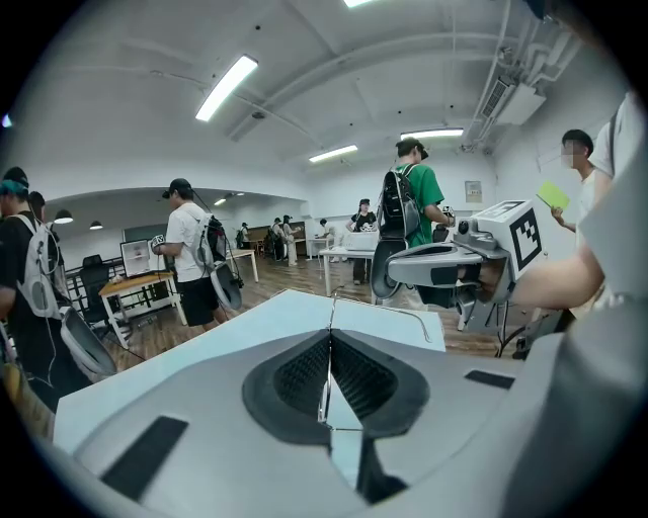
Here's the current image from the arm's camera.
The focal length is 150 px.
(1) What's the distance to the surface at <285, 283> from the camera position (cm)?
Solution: Approx. 293.1 cm
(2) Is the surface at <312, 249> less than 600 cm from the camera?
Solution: Yes
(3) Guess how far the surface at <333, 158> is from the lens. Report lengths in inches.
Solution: Approx. 158.4 in
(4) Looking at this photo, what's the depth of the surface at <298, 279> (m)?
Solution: Approx. 3.128 m
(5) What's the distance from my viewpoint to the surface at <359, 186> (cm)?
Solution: Approx. 408.5 cm
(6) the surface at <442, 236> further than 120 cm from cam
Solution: Yes
